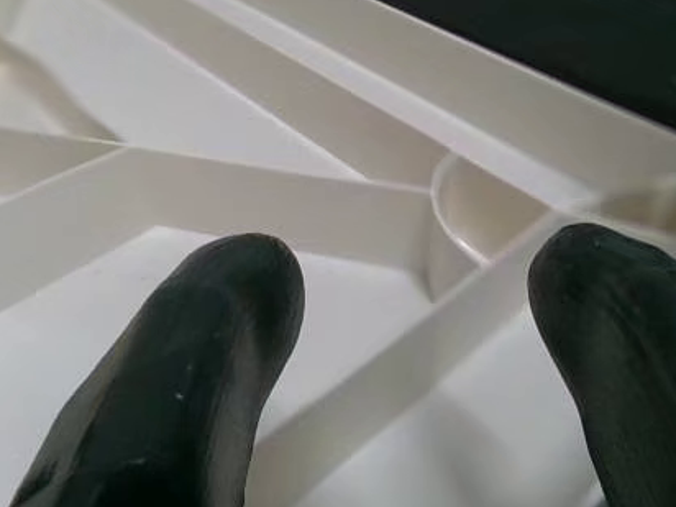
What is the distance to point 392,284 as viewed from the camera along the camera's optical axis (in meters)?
0.184

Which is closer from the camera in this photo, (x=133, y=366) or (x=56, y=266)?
(x=133, y=366)

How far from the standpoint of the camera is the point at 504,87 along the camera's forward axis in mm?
216

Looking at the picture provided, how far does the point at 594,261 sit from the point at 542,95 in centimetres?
14.0

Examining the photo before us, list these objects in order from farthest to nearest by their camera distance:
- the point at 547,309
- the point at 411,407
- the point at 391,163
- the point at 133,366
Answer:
1. the point at 391,163
2. the point at 411,407
3. the point at 547,309
4. the point at 133,366

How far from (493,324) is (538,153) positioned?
73 mm

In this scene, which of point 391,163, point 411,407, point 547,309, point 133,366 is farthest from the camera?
point 391,163

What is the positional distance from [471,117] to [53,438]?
0.190m

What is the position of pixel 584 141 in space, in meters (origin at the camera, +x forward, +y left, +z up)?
(0.198, -0.075, 0.034)

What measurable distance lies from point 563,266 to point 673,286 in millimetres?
17

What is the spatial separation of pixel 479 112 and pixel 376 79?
47mm

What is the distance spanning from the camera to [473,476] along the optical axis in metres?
0.138

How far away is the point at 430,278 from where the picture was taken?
18.4 centimetres

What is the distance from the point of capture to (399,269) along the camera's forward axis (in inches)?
7.41

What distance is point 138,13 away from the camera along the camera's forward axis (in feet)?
1.012

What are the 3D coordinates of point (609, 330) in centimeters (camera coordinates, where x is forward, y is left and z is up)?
(7.5, -3.1, -0.9)

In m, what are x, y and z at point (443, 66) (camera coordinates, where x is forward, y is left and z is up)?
(0.232, -0.037, 0.066)

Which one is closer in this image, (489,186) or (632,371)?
(632,371)

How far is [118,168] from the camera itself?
0.192m

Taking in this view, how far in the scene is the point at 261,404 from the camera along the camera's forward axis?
8.7 centimetres

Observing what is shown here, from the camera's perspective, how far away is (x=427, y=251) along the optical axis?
0.612ft

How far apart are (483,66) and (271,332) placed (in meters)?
0.164

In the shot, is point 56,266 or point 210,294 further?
point 56,266
